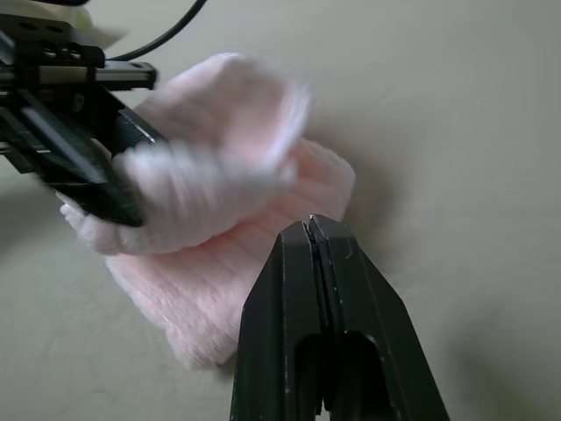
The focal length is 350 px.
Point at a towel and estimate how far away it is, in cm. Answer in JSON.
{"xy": [210, 299], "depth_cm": 14.2}
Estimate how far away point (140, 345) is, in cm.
17.5
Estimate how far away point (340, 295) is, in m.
0.063
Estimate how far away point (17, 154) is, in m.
0.144
